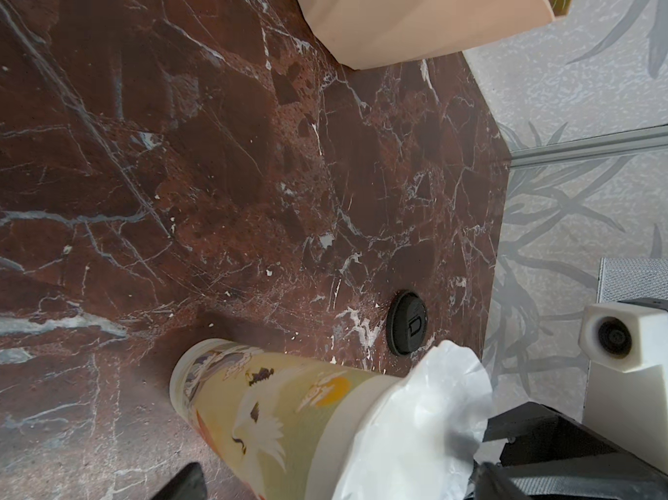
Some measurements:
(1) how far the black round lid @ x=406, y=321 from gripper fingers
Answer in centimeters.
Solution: It measures 35.2 cm.
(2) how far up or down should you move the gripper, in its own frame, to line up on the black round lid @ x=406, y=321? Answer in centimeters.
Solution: It's 14.1 cm down.
